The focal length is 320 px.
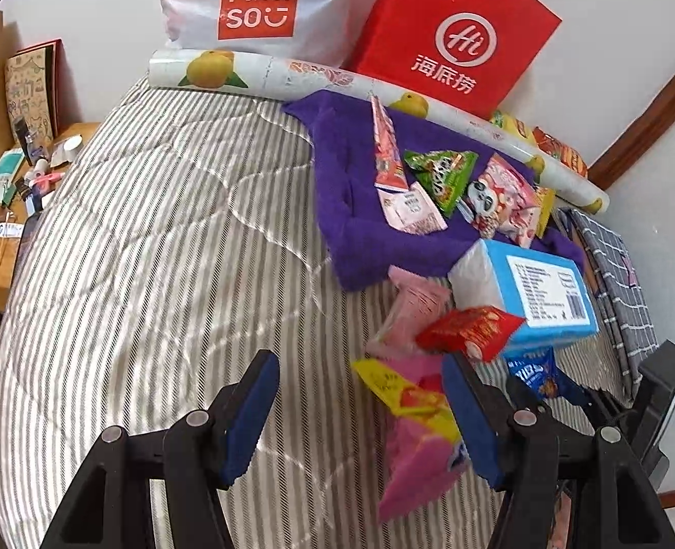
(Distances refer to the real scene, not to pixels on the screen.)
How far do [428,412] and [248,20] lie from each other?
0.407m

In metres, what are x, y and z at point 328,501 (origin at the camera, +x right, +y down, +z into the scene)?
(-0.008, 0.138, 0.156)

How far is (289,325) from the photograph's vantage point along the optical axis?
0.211 m

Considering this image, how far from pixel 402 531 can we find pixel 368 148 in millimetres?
357

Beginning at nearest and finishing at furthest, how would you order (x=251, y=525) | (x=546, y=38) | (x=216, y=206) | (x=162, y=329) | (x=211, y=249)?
(x=251, y=525) → (x=162, y=329) → (x=211, y=249) → (x=216, y=206) → (x=546, y=38)

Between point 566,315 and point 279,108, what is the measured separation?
37.9 cm

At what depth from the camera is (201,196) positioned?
242 mm

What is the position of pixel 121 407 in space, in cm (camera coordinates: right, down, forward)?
(-13.2, 7.8, 14.4)

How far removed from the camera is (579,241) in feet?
1.341

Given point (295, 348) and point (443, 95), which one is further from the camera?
point (443, 95)

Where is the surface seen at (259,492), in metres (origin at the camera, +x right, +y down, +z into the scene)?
(-0.048, 0.126, 0.148)

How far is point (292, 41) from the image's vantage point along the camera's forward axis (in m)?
0.290

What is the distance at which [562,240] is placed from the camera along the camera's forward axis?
332mm

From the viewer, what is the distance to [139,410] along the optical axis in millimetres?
148

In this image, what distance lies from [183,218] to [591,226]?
610 millimetres

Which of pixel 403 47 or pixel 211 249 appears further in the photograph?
pixel 403 47

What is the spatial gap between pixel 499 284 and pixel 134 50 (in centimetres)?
63.6

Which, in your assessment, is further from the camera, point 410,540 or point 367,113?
point 367,113

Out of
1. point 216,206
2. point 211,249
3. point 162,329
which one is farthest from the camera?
point 216,206

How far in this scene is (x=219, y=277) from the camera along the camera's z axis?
211 mm

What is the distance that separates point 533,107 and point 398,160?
449mm

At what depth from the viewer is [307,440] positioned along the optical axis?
0.173 metres

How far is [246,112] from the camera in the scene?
1.038ft
